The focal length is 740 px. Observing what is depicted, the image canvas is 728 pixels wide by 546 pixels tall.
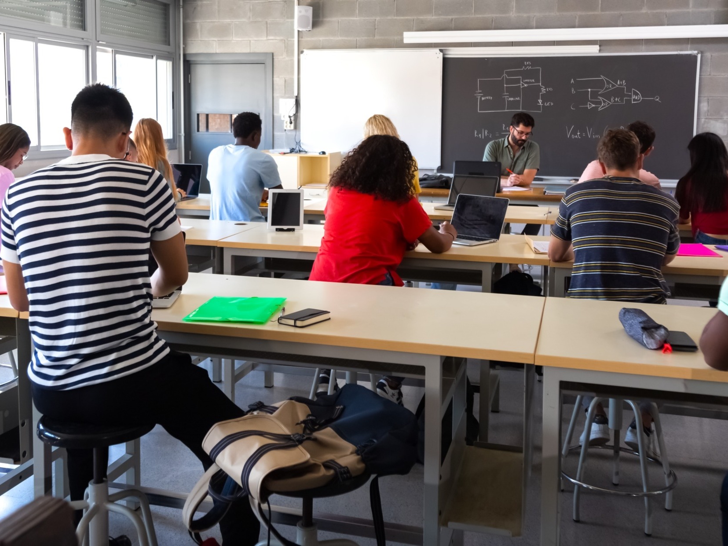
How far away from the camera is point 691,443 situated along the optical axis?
118 inches

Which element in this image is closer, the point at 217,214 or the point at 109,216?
the point at 109,216

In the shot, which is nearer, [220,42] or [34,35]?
[34,35]

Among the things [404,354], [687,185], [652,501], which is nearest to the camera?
[404,354]

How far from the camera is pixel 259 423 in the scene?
1.56 meters

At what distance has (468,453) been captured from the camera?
2.20 metres

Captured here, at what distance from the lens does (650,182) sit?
377cm

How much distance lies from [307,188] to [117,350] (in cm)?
444

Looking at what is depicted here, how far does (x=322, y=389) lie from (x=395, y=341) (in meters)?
1.37

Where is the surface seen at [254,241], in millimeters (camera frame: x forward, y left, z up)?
(3445, 508, 144)

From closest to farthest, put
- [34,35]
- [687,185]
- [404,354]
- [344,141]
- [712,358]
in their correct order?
1. [712,358]
2. [404,354]
3. [687,185]
4. [34,35]
5. [344,141]

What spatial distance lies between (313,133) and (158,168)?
3.35m

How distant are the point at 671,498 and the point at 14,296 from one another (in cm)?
209

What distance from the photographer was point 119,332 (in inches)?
67.1

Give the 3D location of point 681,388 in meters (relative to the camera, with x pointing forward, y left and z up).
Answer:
(1.63, -0.70, -0.26)

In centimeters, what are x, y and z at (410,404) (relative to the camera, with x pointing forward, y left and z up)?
(351, -22, -62)

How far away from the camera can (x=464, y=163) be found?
484cm

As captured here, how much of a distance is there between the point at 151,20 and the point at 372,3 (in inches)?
89.5

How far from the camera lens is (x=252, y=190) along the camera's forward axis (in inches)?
171

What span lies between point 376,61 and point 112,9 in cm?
251

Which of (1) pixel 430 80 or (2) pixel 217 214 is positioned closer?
(2) pixel 217 214

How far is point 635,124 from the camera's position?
12.5 feet

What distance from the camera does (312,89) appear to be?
24.3 ft
